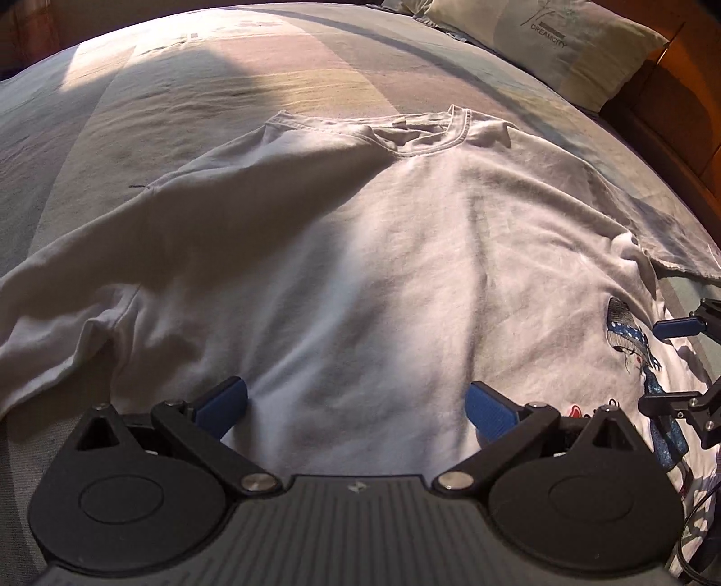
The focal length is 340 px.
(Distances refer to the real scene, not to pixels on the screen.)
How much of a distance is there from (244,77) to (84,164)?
22.1 cm

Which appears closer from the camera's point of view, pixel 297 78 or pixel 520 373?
pixel 520 373

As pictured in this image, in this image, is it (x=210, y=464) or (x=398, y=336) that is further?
(x=398, y=336)

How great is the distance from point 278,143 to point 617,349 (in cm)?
30.1

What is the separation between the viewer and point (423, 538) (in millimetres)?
45

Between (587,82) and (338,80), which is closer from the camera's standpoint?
(338,80)

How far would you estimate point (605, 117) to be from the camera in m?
0.603

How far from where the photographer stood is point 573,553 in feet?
0.112

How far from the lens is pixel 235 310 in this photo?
0.164 meters

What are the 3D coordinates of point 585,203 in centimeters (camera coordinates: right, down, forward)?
(24.3, -10.7, 28.7)

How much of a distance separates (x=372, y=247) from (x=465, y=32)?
98.9 centimetres

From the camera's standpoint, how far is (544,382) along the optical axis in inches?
6.73

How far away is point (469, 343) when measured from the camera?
0.176m

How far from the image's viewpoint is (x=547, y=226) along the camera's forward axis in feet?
0.823

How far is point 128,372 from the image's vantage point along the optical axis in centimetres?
13.2

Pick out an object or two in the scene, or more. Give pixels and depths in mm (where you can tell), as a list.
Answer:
- pillow [563, 45]
- white long-sleeved shirt [405, 270]: 198 mm
- wooden headboard [676, 112]

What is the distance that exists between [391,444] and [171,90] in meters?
0.421

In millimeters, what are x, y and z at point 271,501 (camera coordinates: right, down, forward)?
(-16, 38, 54)
